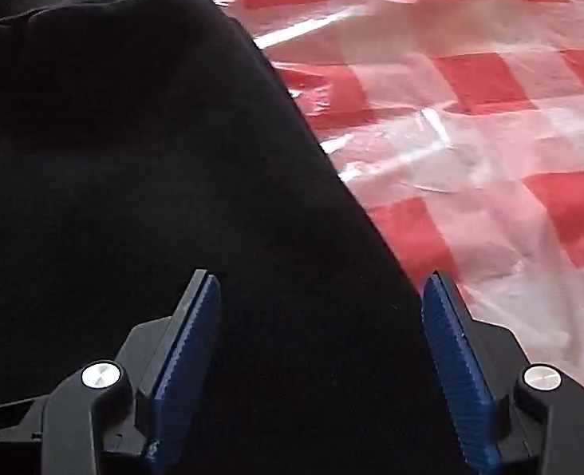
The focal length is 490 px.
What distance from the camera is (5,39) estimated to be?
21.6 cm

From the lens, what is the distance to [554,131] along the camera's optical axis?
0.839ft

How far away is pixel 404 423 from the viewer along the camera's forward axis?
14.4 centimetres

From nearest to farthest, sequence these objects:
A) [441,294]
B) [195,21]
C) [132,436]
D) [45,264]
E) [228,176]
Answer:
[132,436]
[441,294]
[45,264]
[228,176]
[195,21]

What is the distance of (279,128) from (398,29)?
15.2 centimetres

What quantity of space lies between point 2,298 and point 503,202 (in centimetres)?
21.7

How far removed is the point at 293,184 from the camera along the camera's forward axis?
0.629 ft

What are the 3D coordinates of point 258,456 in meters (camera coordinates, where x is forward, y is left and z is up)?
(0.138, 0.011, -0.066)

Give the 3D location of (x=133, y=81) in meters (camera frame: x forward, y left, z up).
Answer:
(0.222, 0.078, 0.073)

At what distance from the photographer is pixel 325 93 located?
0.266 m

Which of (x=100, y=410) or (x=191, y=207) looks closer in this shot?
(x=100, y=410)

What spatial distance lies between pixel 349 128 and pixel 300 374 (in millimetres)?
140

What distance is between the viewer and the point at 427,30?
30.5 centimetres

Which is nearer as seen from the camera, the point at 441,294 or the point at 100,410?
the point at 100,410

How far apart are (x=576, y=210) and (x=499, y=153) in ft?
0.169

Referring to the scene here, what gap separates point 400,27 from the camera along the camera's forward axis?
0.301 m

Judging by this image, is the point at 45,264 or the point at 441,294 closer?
the point at 441,294

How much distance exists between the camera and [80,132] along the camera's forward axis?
208 mm

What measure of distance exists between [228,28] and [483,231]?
0.163 m

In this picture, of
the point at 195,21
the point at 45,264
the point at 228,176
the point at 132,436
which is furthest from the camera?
the point at 195,21

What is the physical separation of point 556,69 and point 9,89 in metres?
0.344

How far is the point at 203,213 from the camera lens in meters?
0.188

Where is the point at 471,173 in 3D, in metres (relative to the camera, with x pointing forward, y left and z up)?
(0.229, -0.088, 0.030)
